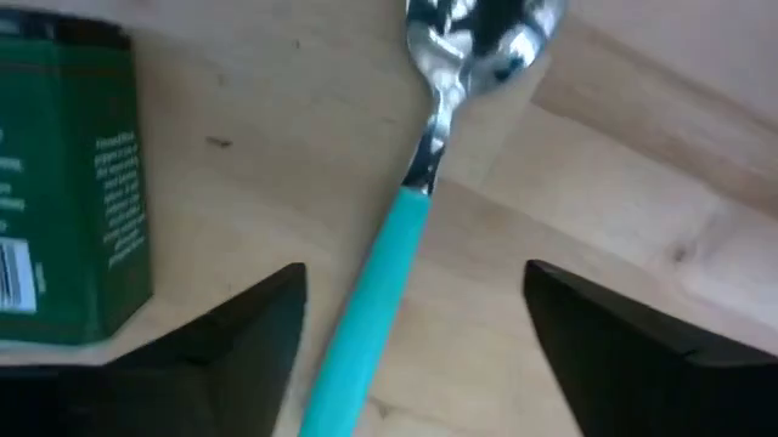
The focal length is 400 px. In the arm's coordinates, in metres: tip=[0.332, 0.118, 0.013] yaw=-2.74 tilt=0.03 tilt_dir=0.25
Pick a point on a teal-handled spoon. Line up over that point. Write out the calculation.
Teal-handled spoon: at (401, 231)
Spot straight below the gripper: (421, 249)
Offset right in the image ≈ -0.006 m
Offset up in the image ≈ 0.011 m
Image right, in the arm's axes = (cos(yaw), sin(yaw)) = (cos(-2.74), sin(-2.74)) = (-0.920, -0.391)
Image up, in the arm's axes = (-sin(yaw), cos(yaw)) = (0.391, -0.920)
Move = offset right · image right + offset up · image up = -0.006 · (-0.920, -0.391) + 0.011 · (0.391, -0.920) = (0.010, -0.008) m
New position = tip + move = (0.332, 0.118) + (0.010, -0.008) = (0.342, 0.110) m
Length of the move = √(0.010² + (-0.008)²) = 0.013 m
Lined up already (within 0.02 m)? 0.013 < 0.02, so yes
